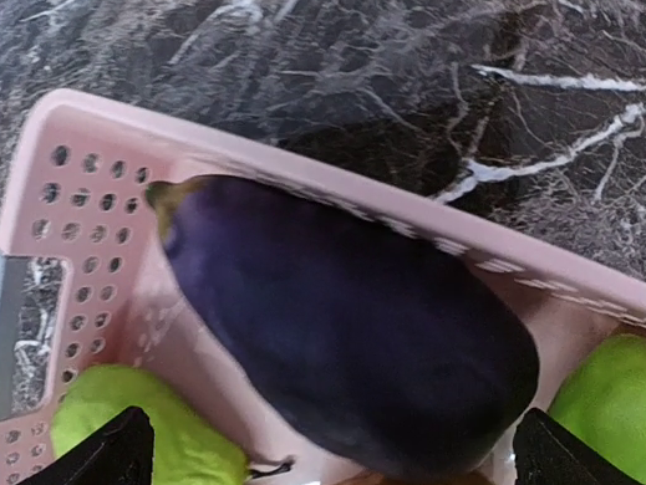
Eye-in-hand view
farther target (point <293, 322>, the green pear at <177, 437>): the green pear at <177, 437>
Distance (point <1, 184>, the dark purple eggplant at <345, 322>): 29 centimeters
depth offset point <1, 184> relative to point <14, 285>: 11 centimeters
the dark purple eggplant at <345, 322> depth value: 11 centimeters
nearer of the round green fruit at <644, 404> and point <344, 57>: the round green fruit at <644, 404>
